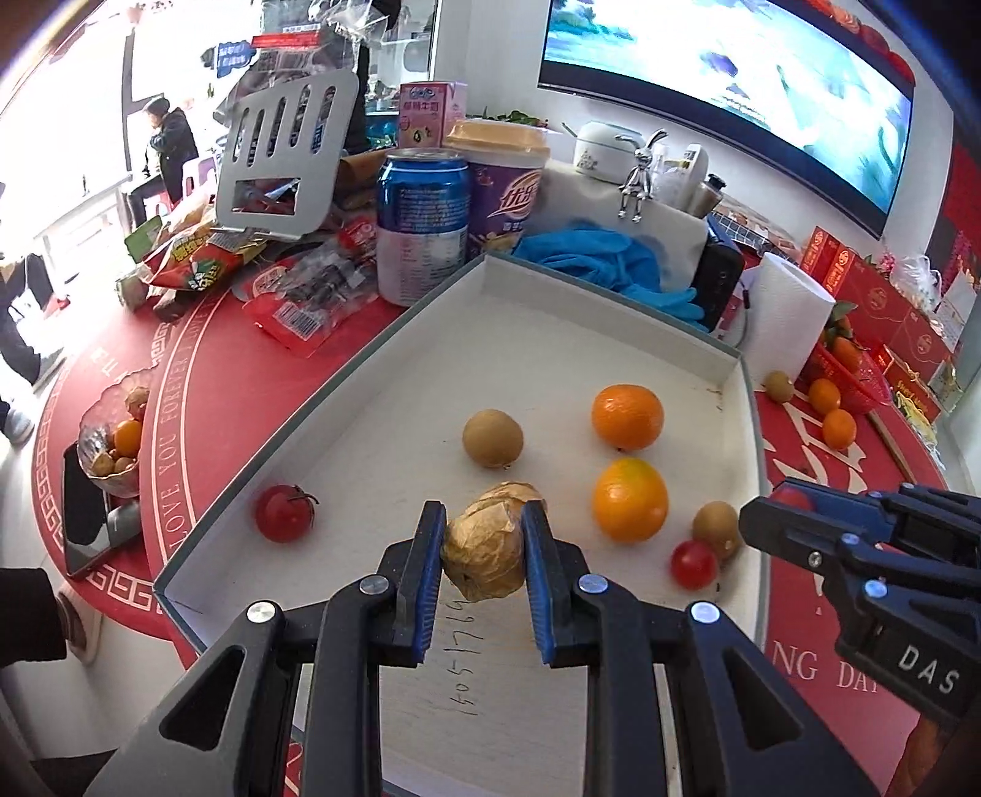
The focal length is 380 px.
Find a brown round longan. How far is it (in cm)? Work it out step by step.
Pixel: (493, 438)
Edge pixels: (471, 417), (514, 461)
Apparent span = sqrt((514 - 471)^2 + (461 - 417)^2) = 62 px
Actual span ≈ 2.7 cm
Distance from the camera = focal length * actual span / apparent span = 380 * 2.7 / 62 = 16.5 cm
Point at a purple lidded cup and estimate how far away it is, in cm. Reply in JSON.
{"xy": [504, 197], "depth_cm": 23.6}
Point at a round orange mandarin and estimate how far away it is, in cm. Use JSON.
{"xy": [626, 415], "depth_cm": 16.9}
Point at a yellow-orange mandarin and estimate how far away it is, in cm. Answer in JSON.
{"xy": [630, 500], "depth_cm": 13.8}
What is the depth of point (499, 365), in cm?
22.6
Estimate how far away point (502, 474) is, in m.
0.173
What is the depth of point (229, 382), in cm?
19.9
